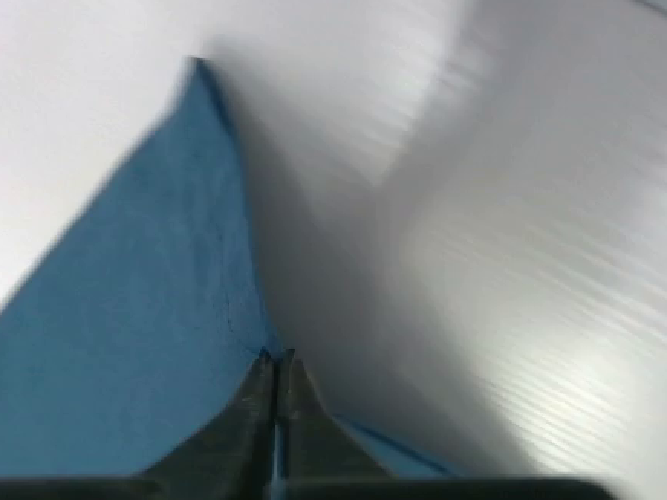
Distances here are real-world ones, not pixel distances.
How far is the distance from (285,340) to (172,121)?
81 millimetres

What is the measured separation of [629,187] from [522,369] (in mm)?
62

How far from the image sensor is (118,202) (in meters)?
0.200

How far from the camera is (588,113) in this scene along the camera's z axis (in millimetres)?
163

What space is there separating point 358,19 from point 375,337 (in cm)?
9.6

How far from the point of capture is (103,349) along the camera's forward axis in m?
0.219

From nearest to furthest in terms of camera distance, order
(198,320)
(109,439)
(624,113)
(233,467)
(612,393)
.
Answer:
(233,467) → (624,113) → (612,393) → (198,320) → (109,439)

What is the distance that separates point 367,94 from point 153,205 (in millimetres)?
77

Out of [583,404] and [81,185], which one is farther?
[81,185]

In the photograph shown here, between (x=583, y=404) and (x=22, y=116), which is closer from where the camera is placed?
(x=583, y=404)

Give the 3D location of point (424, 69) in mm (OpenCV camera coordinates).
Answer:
(25, -49, 170)

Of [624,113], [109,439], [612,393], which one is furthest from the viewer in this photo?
[109,439]

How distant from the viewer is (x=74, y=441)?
0.236 meters

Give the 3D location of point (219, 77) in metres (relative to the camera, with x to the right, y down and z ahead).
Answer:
(-0.035, -0.052, 0.185)

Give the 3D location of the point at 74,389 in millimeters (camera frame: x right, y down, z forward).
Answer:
(-102, 55, 229)

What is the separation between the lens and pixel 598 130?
0.163 m

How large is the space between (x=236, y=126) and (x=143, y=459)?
0.135 meters

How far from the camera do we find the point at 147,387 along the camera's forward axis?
0.219 meters

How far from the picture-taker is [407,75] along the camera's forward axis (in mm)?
172

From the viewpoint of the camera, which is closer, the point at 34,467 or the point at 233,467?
the point at 233,467

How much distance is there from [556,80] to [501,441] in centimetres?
11.3

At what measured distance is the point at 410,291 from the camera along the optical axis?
0.621ft

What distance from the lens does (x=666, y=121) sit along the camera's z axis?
15.9 cm
